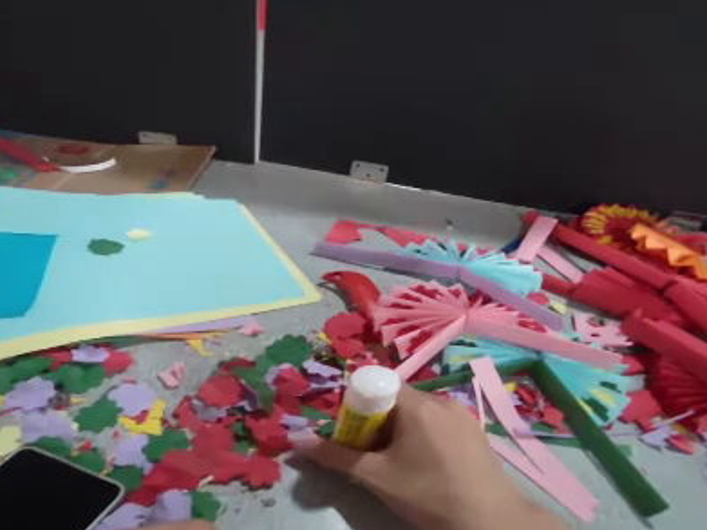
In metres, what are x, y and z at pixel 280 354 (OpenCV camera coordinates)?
(-0.057, 0.091, 0.443)

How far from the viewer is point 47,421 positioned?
1.239 feet

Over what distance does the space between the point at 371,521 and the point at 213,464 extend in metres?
0.108

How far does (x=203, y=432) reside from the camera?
0.386 metres

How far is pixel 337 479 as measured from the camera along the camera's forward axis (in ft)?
1.188

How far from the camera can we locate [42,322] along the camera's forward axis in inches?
17.64

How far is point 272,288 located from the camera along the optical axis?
0.524m

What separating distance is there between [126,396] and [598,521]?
1.090ft

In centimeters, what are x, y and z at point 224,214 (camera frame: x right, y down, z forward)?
(-13.9, -7.3, 61.7)

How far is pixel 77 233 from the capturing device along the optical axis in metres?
0.549

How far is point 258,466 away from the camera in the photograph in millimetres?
367

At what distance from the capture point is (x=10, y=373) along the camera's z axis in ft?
1.336

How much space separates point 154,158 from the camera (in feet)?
2.327

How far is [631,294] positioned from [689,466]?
0.705 ft

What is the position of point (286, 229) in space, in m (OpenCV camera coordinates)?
(-0.072, -0.052, 0.609)

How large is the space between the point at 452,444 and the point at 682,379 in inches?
9.61
